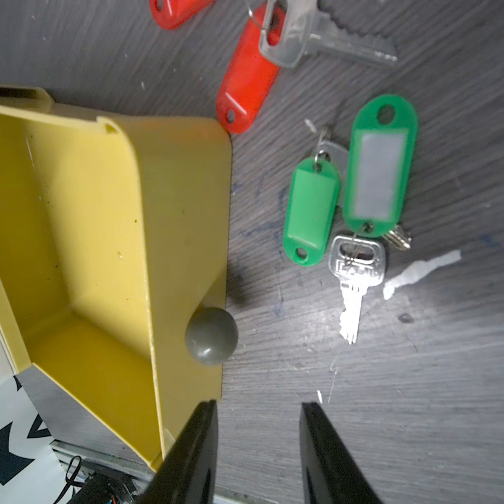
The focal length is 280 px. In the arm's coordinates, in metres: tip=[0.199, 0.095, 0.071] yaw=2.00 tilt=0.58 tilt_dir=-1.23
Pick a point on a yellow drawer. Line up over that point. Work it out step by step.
Yellow drawer: pixel (83, 244)
Where the gripper would land: (336, 315)
Gap right in the image ≈ -0.223 m
Gap up in the image ≈ -0.008 m (measured in the arm's xy plane; from this camera angle, the point appears above the landing spot)
Image right, in the arm's axes = (cos(yaw), sin(yaw)) = (cos(2.00), sin(2.00)) = (-0.416, 0.909)
Image up, in the arm's axes = (-sin(yaw), cos(yaw)) = (-0.909, -0.416)
Move = gap right · image right + gap up · image up = -0.223 · (-0.416, 0.909) + (-0.008) · (-0.909, -0.416) = (0.100, -0.199) m
Target = tip + move = (0.199, 0.095) + (0.100, -0.199) = (0.299, -0.104) m
Distance to move = √(0.100² + (-0.199)²) = 0.223 m
Lined up before the move (within 0.02 m)? 0.223 ≥ 0.02, so no
